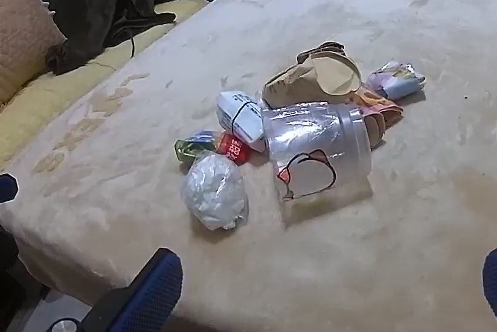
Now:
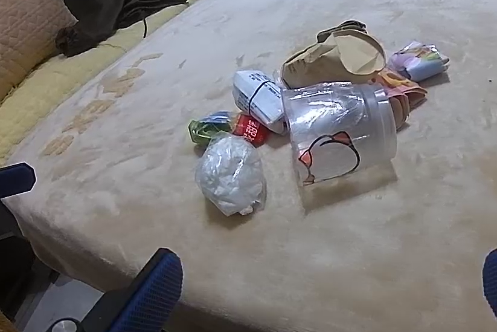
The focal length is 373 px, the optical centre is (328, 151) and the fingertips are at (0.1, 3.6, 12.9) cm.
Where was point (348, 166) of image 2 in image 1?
[325, 183]
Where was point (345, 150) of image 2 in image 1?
[322, 167]
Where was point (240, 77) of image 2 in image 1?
[223, 97]
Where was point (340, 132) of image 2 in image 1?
[316, 150]
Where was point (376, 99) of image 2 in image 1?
[351, 118]
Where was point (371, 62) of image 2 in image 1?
[346, 83]
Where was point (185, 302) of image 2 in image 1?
[175, 313]
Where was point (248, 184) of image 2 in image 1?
[231, 200]
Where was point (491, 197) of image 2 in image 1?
[464, 210]
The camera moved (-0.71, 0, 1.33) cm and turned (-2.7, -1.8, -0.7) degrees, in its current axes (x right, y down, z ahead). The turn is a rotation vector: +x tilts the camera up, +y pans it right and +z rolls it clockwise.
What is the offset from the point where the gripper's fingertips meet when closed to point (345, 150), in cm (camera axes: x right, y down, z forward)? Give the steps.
In image 1: (322, 167)
Lens distortion: small
With the camera's turn undone = (322, 167) rotated by (2.7, 1.8, 0.7) degrees = (334, 149)
Shift in x = 334 - 345 = -11 px
Pixels from centre = 334 - 328 = 6 px
Depth = (focal length × move right - pixels from centre × move ahead) / shift = (373 × (-0.71) - 6 × 1.33) / (-11) = (-264.83 - 7.98) / (-11) = -272.81 / (-11) = 24.8 cm
Right of the camera = (x - centre x) × depth / focal length = (345 - 328) × 24.8 / 373 = 1.1 cm
Down from the camera = (y - centre y) × depth / focal length = (150 - 151) × 24.8 / 373 = -0.1 cm
Offset = (right, down, depth) - fingertips = (1.1, -0.1, 24.8) - (0.1, 3.6, 12.9) = (1.0, -3.7, 11.9) cm
If I closed now, would that point be between the fingertips? no
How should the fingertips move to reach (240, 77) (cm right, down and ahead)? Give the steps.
In image 1: (223, 97)
Lens distortion: small
With the camera's turn undone = (223, 97) rotated by (2.7, 1.8, 0.7) degrees = (236, 78)
Shift in x = 236 - 240 = -4 px, too small to triangulate
Depth by eye ≈ 34.0 cm
Right of the camera ≈ -8.4 cm
Down from the camera ≈ -7.0 cm
Offset = (right, down, depth) - fingertips = (-8.4, -7.0, 34.0) - (0.1, 3.6, 12.9) = (-8.5, -10.6, 21.1) cm
If I closed now, would that point be between the fingertips? no
